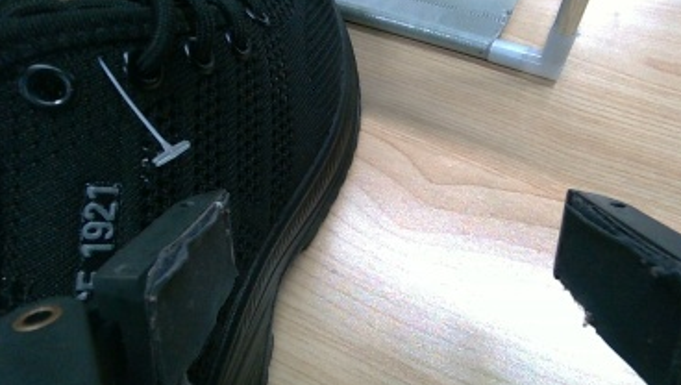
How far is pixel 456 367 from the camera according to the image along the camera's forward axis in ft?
0.466

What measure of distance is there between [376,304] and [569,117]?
0.124 m

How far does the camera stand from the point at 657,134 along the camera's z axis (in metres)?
0.172

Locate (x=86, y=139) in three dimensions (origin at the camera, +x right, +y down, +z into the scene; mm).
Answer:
(-57, -12, 91)

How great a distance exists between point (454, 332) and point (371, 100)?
0.115 metres

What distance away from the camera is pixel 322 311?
15.7 centimetres

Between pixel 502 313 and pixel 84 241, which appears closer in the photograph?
pixel 84 241

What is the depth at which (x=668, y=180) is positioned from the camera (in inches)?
6.37

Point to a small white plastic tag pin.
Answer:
[141, 119]

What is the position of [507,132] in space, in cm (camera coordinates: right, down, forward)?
(7.8, -2.8, 18.3)

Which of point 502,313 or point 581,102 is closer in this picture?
point 502,313

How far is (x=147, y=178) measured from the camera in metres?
0.088

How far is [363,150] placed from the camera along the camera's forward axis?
18.9cm

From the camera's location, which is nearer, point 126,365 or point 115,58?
point 126,365

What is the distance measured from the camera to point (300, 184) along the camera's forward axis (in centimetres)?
14.1

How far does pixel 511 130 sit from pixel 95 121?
163 mm

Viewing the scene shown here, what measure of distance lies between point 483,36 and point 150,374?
0.670ft

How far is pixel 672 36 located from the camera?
0.196 metres
